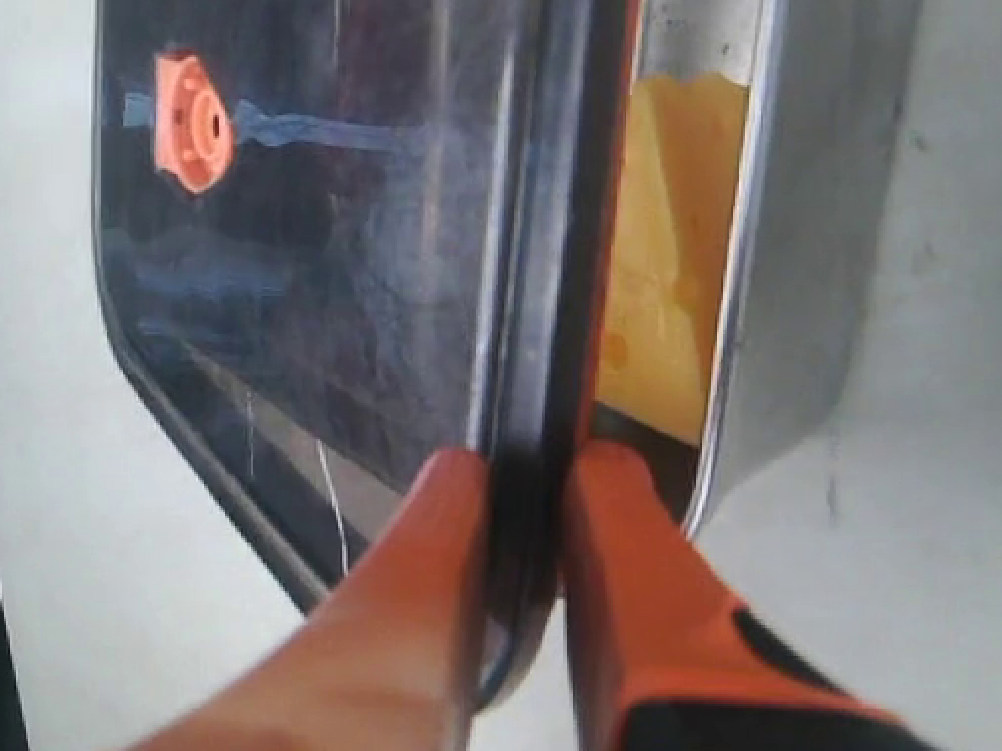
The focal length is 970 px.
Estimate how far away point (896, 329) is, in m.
0.189
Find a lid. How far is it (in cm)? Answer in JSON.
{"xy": [404, 153], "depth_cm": 14.9}
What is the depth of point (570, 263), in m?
0.111
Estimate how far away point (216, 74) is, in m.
0.206
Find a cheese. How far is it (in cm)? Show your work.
Location: (684, 133)
Edges: (646, 423), (691, 81)
Span in the image = sqrt((691 - 646)^2 + (423 - 81)^2) = 345 px
Actual span: about 6.5 cm
Depth = focal length * actual span / span in the image = 970 * 6.5 / 345 = 18.3 cm
